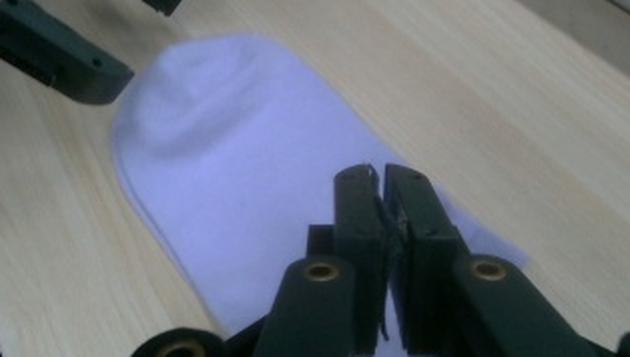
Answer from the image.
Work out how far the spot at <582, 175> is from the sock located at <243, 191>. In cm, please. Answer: 12.5 cm
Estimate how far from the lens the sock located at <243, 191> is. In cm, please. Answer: 16.4 cm
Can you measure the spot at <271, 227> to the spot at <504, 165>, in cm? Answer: 8.9 cm
